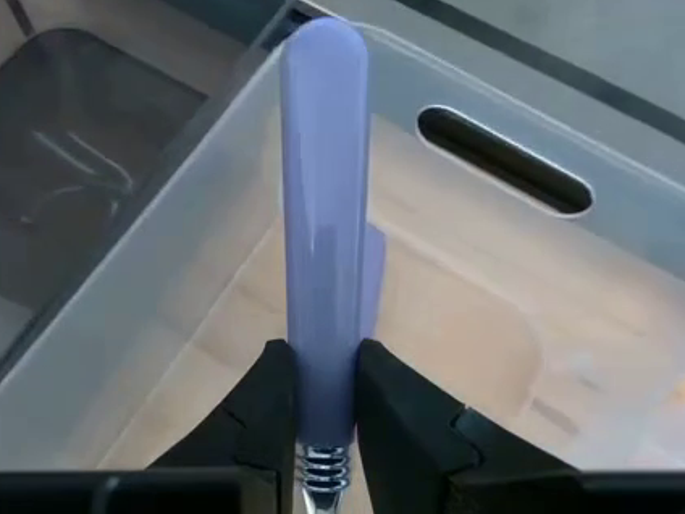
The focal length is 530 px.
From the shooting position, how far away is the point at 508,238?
22.4 cm

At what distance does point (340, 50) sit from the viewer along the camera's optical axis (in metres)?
0.089

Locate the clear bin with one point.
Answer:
(609, 285)

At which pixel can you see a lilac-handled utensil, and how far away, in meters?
(322, 220), 0.094 meters

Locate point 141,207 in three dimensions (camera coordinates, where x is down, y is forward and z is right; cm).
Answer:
(-2.0, 20.4, -8.1)

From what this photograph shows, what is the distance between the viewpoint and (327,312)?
0.097m

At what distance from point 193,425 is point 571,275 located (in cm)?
15.9

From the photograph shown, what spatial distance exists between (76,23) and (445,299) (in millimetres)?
207

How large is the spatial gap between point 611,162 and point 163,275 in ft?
0.496

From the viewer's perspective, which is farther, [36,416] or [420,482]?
[36,416]

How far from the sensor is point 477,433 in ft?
0.229

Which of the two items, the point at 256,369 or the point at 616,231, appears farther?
the point at 616,231

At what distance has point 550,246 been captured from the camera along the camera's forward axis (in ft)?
0.741

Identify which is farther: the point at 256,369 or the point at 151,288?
the point at 151,288

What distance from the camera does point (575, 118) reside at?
0.848 ft

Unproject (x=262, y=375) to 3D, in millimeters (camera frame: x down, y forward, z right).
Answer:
(20, 85, -13)

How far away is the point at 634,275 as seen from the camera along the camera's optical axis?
226 millimetres

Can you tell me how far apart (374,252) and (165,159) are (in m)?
0.094

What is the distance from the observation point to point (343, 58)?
0.294ft
